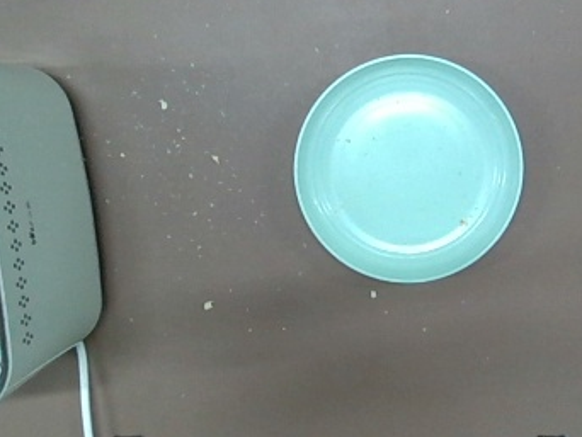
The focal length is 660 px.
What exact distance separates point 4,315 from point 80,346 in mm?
181

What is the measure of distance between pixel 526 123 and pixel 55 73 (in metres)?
0.419

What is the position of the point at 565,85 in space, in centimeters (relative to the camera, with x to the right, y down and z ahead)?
(24.5, -11.8, 55.7)

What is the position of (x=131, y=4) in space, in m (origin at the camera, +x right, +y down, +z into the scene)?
(-0.136, -0.187, 0.591)

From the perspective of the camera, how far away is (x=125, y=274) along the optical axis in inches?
24.70

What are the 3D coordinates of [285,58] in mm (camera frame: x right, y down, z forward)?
(-4, -141, 583)

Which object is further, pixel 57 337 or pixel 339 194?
pixel 339 194

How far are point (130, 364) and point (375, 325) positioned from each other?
230 millimetres

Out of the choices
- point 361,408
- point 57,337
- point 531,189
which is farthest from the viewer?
point 361,408

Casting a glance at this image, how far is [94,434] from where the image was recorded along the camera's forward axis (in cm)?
65.2

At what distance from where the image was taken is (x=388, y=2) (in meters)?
0.566

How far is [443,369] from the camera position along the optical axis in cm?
60.7

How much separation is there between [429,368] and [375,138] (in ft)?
0.722

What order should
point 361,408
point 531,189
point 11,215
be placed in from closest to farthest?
point 11,215 → point 531,189 → point 361,408

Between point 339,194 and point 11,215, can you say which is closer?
point 11,215

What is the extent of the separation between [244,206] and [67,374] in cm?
22.9

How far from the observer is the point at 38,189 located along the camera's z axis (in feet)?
1.687

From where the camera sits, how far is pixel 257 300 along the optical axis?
61.7cm

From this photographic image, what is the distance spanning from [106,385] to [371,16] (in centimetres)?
41.6

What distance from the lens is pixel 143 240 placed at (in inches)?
24.44

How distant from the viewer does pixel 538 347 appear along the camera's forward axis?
59.4 centimetres

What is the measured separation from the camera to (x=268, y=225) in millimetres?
606
